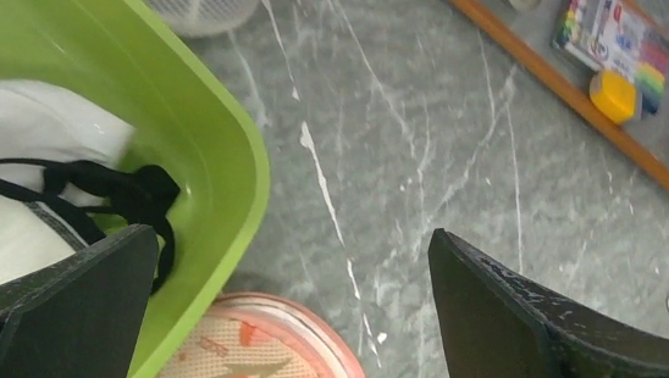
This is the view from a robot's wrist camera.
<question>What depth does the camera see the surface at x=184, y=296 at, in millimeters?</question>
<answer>286 millimeters</answer>
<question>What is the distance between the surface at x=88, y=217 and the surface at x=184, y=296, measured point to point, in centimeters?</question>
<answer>6.8 centimeters</answer>
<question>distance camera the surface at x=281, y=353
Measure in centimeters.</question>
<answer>33.2 centimeters</answer>
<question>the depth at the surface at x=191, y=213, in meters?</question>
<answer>0.352 meters</answer>
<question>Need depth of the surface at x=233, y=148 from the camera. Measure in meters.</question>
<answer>0.318 meters</answer>
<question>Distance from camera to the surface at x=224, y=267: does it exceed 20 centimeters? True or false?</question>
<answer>True</answer>
